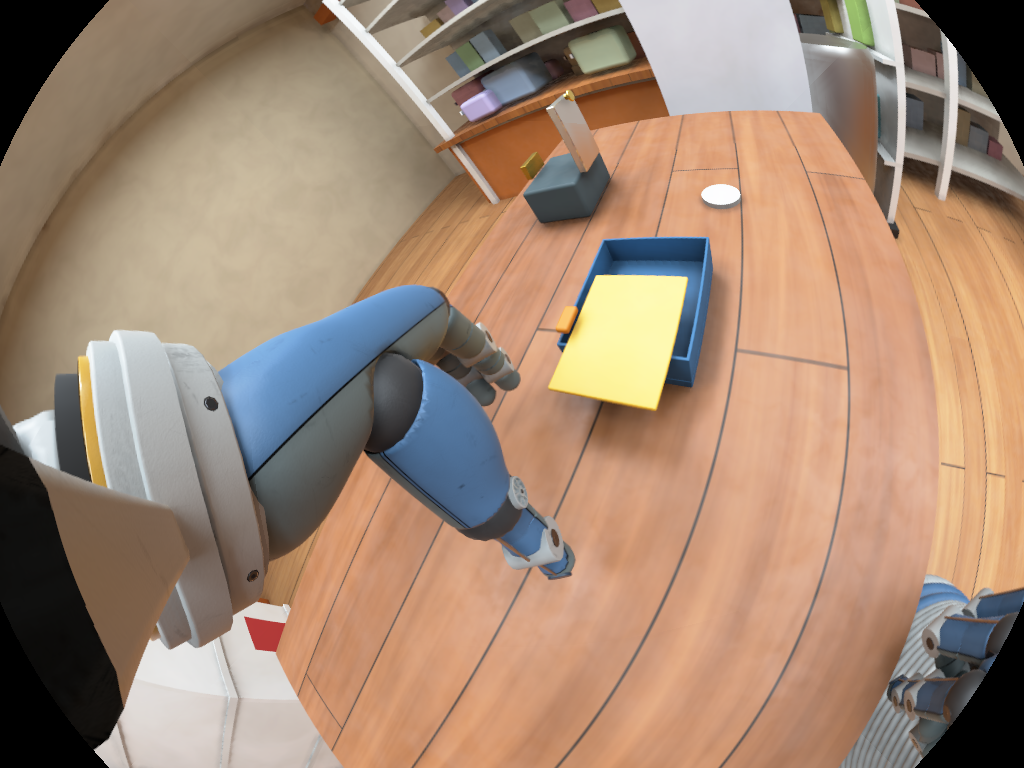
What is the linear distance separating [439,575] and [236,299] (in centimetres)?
324.5

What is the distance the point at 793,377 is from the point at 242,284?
3.504 metres

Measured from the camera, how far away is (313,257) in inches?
108.70

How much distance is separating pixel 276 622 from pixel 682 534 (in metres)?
1.442

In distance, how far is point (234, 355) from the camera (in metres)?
2.323

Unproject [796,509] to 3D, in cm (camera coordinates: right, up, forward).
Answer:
(21.9, -9.6, 17.9)

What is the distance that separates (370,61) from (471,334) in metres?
4.535

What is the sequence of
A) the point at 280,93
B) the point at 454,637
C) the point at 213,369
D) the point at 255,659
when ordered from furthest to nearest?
the point at 280,93 → the point at 255,659 → the point at 454,637 → the point at 213,369

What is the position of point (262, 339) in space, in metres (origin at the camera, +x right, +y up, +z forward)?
(-2.338, 0.417, 2.521)

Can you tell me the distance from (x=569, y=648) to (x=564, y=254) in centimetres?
48.9

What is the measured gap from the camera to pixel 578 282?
42.7 cm

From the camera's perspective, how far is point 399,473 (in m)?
0.119

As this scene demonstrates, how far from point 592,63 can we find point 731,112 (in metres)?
1.506

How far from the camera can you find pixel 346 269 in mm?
3067

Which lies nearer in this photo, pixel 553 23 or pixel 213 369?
pixel 213 369

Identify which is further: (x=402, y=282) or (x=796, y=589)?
(x=402, y=282)

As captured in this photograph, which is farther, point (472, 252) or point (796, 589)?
point (472, 252)

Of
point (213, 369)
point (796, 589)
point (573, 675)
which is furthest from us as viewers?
point (573, 675)

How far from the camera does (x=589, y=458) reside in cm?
30.0

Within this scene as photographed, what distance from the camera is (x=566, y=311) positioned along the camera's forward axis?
31.3 centimetres

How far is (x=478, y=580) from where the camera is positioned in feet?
0.948

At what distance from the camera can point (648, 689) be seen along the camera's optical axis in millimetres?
165

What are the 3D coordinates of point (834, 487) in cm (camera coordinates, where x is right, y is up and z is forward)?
(25.2, -8.1, 16.6)
